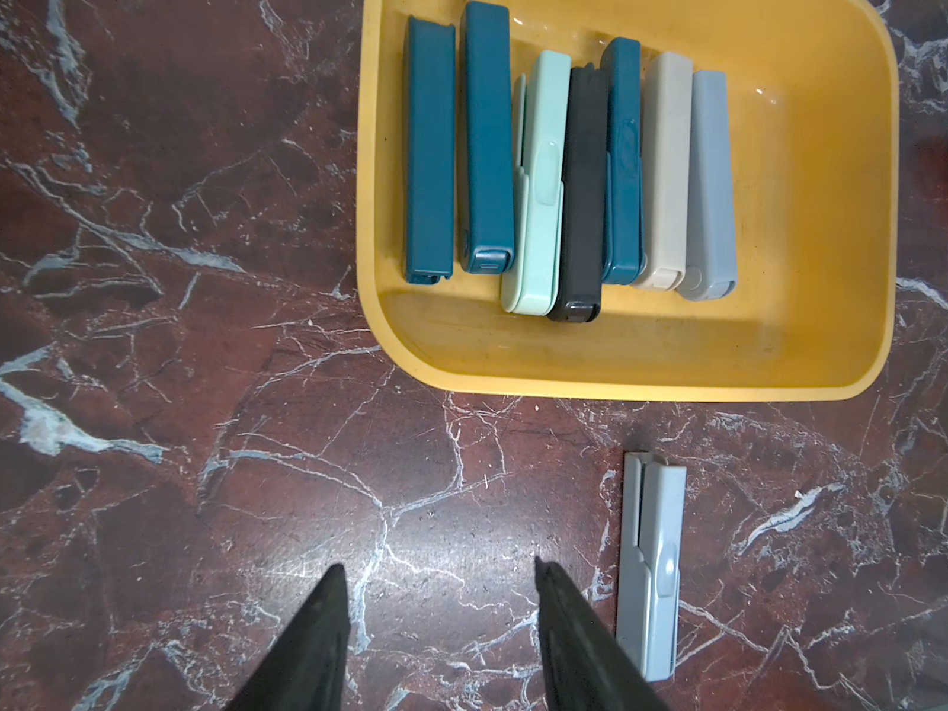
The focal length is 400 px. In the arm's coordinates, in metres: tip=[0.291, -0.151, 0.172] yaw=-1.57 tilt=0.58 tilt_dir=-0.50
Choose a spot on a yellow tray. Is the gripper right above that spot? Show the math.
Yellow tray: at (793, 339)
Where the gripper would land: (366, 449)
Gap right in the picture ≈ 0.327 m
Gap up in the picture ≈ 0.067 m
Picture right, in the arm's axes = (cos(yaw), sin(yaw)) = (cos(-1.57), sin(-1.57)) = (0.001, -1.000)
Picture up, in the arm's axes = (-sin(yaw), cos(yaw)) = (1.000, 0.001)
Move = gap right × picture right + gap up × picture up = 0.327 × (0.001, -1.000) + 0.067 × (1.000, 0.001) = (0.067, -0.327) m
New position = tip + move = (0.291, -0.151) + (0.067, -0.327) = (0.358, -0.478) m
Distance to move = √(0.067² + (-0.327)²) = 0.334 m
Lined up (within 0.02 m)? 0.334 ≥ 0.02, so no
